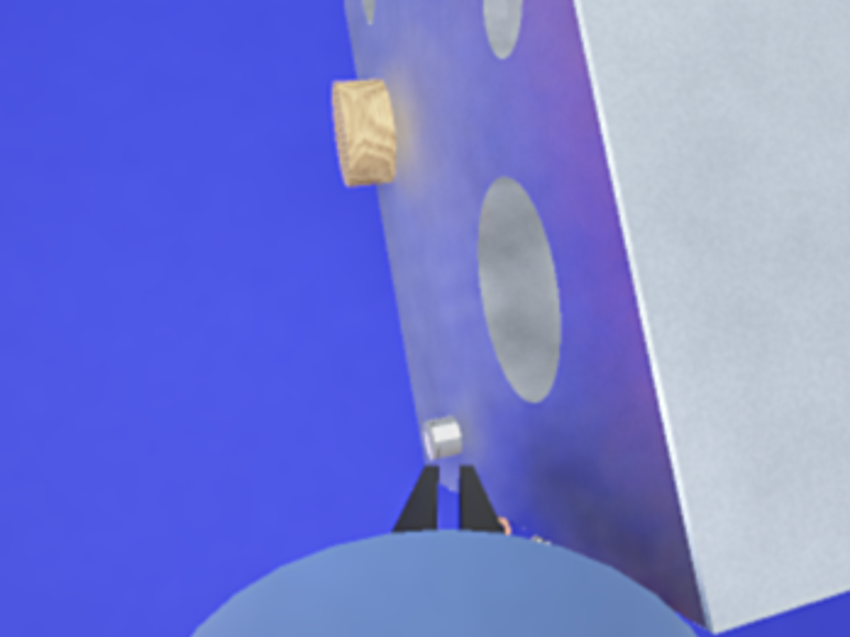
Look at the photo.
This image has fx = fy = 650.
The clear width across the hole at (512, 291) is 46 mm.
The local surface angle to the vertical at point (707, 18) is 90 degrees.
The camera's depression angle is 77 degrees.
